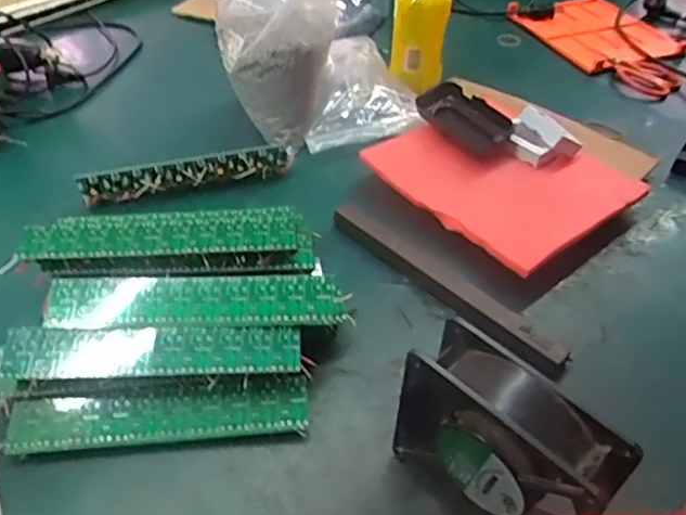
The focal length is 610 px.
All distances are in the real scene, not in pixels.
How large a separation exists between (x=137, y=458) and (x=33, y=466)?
0.228 feet

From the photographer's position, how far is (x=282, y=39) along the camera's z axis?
23.81 inches

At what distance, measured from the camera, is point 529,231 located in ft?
1.734

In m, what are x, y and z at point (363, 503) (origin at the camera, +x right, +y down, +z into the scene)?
(0.013, 0.160, 0.395)

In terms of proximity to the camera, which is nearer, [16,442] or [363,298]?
[16,442]

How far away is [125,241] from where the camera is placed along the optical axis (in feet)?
1.486

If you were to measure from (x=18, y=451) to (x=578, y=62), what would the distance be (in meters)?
0.722

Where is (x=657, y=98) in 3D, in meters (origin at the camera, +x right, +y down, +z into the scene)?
(0.364, -0.184, 0.708)

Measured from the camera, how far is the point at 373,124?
2.104 feet

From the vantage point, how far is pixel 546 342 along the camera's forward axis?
455 millimetres

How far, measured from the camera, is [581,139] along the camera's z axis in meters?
0.598

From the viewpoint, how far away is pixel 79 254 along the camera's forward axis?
17.34 inches

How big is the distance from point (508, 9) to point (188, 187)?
51.2 centimetres

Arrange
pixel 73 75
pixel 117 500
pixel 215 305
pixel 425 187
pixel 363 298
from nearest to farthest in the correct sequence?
pixel 117 500 → pixel 215 305 → pixel 363 298 → pixel 425 187 → pixel 73 75

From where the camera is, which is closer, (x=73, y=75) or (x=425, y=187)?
(x=425, y=187)

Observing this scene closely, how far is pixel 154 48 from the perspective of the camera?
84.1 cm

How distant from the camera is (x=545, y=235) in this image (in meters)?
0.528

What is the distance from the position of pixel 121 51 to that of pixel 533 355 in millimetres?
688

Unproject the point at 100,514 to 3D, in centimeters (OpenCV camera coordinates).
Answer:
(-15.5, 16.4, 38.5)

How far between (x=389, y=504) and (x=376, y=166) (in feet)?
1.016

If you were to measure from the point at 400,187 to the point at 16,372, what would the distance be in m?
0.349

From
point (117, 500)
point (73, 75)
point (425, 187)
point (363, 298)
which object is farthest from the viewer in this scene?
point (73, 75)
